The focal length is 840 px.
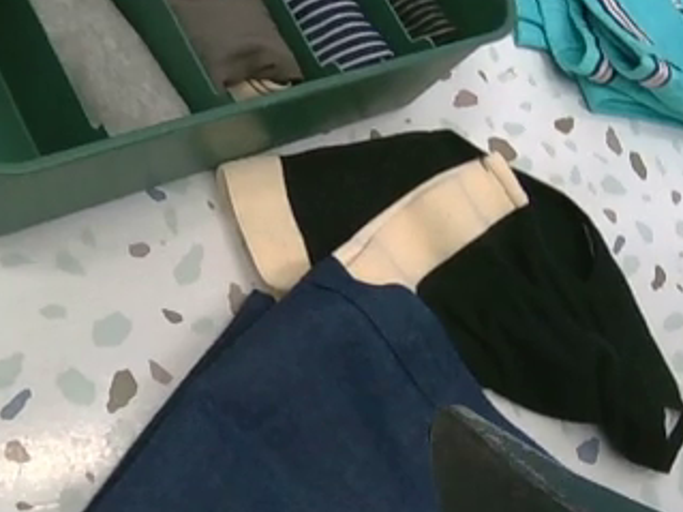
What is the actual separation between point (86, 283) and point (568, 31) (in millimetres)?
378

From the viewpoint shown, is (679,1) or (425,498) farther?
(679,1)

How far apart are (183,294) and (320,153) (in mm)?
116

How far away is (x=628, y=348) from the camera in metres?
0.498

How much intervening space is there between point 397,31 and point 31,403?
9.96 inches

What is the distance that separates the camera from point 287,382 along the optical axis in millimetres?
349

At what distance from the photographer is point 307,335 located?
1.164ft

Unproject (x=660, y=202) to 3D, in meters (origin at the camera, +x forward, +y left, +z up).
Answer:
(0.580, -0.208, 0.035)

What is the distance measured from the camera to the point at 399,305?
366 millimetres

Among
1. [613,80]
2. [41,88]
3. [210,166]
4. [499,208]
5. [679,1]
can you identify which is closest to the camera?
[41,88]

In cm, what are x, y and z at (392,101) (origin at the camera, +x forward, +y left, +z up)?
(46.7, -2.7, 8.4)

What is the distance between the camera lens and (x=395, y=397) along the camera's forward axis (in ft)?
1.211

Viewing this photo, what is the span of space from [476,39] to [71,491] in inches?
11.23

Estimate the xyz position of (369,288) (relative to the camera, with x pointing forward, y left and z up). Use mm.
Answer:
(375, -11, -14)

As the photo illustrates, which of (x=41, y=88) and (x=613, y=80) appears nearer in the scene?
(x=41, y=88)

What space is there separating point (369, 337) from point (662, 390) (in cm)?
21.9

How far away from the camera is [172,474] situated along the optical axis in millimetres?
317

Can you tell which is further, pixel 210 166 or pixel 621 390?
pixel 621 390

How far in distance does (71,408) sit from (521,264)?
25.8cm

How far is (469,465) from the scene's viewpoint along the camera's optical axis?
0.421 ft

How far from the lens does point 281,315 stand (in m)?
0.360

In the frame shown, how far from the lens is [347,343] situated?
0.358 meters

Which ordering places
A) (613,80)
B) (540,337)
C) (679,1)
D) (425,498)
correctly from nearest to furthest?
1. (425,498)
2. (540,337)
3. (613,80)
4. (679,1)
